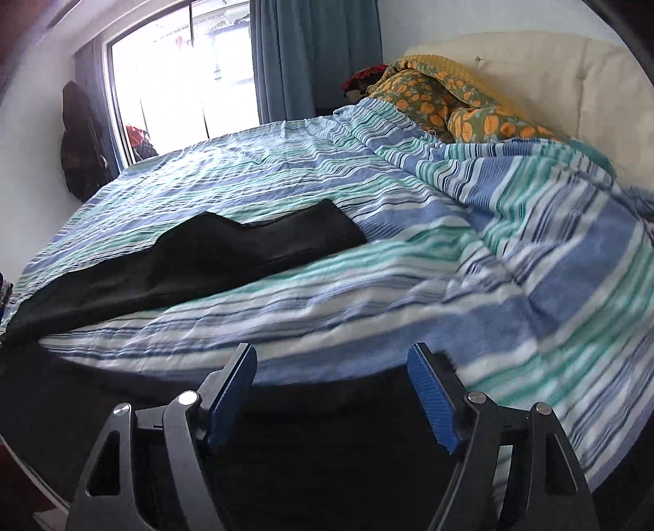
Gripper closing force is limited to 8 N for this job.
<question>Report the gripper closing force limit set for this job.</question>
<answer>The gripper closing force limit is 8 N.</answer>
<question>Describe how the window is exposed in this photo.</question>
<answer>The window is overexposed, with the view outside mostly washed out to white.</answer>
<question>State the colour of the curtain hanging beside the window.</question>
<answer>The curtain is greyish blue.</answer>
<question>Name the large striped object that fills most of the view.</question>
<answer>It is a bed cover spread over a bed.</answer>
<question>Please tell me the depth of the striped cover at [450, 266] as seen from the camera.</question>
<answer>approximately 25.1 centimeters</answer>
